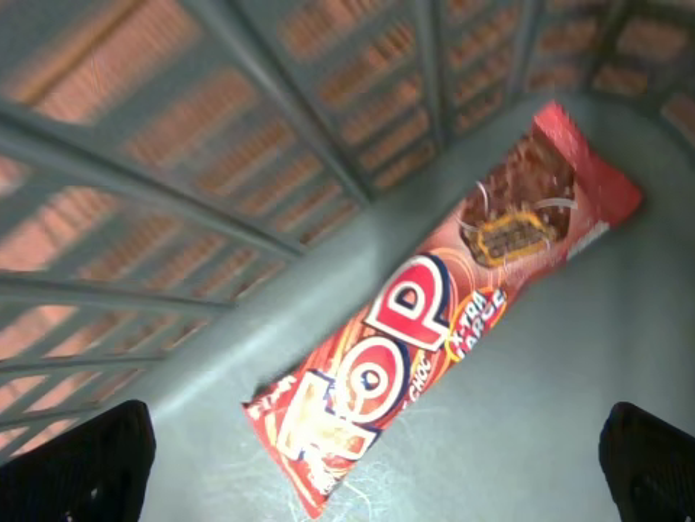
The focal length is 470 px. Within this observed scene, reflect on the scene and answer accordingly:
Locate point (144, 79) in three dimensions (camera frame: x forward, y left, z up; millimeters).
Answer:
(77, 33, 29)

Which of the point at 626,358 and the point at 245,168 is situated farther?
the point at 626,358

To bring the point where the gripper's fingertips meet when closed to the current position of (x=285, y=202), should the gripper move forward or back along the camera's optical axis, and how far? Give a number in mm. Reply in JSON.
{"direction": "forward", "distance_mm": 49}

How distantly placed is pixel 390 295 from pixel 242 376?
0.259ft

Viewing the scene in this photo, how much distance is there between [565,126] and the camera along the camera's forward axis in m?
0.183

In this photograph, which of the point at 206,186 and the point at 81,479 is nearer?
the point at 81,479

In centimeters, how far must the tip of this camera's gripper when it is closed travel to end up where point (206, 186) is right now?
6.6

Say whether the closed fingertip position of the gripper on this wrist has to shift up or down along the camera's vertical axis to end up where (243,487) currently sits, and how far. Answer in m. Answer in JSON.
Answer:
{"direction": "down", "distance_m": 0.064}

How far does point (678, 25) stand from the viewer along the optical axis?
13.7 centimetres

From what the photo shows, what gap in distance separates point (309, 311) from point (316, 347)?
0.052 feet

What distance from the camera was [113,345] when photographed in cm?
15.8

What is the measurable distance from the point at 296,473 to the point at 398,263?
0.092 metres

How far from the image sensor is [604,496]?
17.4 cm

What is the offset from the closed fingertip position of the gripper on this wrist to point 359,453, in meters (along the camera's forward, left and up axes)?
(0.083, -0.001, -0.039)

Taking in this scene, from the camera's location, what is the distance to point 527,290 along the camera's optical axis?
18.6 centimetres

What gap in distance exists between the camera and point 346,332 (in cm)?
18.1

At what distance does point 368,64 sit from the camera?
10.9 cm

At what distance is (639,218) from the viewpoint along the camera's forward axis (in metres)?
0.179

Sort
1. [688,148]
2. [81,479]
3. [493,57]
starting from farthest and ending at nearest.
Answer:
[688,148]
[493,57]
[81,479]

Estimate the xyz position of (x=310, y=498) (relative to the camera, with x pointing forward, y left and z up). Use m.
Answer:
(0.183, 0.014, -0.092)

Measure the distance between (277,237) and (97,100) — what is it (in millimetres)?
89

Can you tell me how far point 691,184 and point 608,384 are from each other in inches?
3.31

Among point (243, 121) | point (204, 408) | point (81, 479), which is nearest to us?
point (81, 479)

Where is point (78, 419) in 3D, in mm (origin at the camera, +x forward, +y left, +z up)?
(201, 112, -66)

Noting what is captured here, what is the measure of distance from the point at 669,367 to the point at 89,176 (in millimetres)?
200

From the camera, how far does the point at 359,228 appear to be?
7.65 inches
